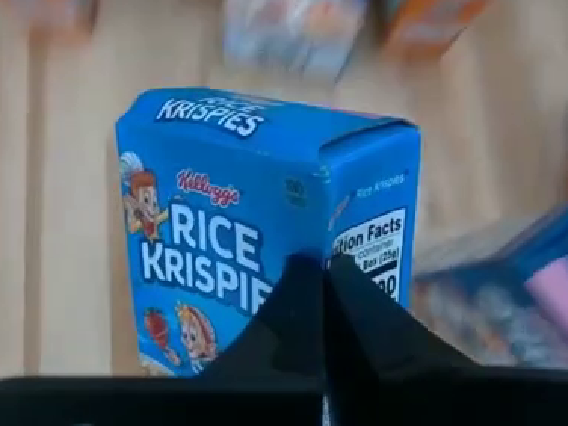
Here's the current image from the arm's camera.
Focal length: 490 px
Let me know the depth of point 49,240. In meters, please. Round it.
0.24m
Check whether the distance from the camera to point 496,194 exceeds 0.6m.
no
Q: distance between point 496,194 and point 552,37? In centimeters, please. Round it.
12cm
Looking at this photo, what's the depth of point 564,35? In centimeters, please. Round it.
31cm
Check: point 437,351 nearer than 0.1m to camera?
yes
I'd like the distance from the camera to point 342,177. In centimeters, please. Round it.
10cm
